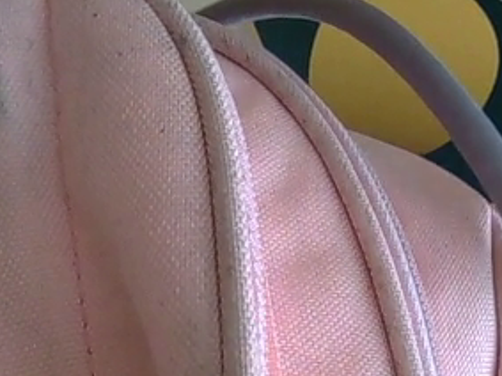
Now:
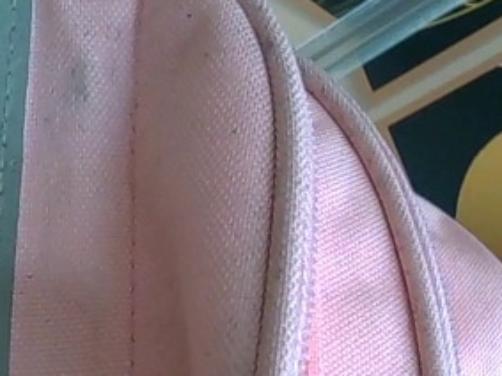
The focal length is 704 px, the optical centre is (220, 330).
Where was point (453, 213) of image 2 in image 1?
[306, 75]
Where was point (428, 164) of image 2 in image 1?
[278, 25]
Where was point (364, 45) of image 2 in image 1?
out of view
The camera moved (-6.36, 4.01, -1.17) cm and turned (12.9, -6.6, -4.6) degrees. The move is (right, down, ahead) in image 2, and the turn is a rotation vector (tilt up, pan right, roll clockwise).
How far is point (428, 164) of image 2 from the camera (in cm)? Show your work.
In image 1: (278, 25)
Lens distortion: small
With the camera's turn undone = (278, 25) rotated by (-12.9, 6.6, 4.6) degrees = (371, 204)
Parallax in x = 371 - 428 = -57 px
Pixels from centre = 371 - 220 = 151 px
Depth = (focal length · move right - pixels from centre · move ahead) / parallax = (704 · (-6.36) - 151 · (-1.17)) / (-57) = (-4477.44 - (-176.67)) / (-57) = -4300.77 / (-57) = 75.5 cm
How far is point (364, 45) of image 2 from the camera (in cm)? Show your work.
In image 1: out of view, so can't triangulate
Depth by eye ≈ 76.4 cm
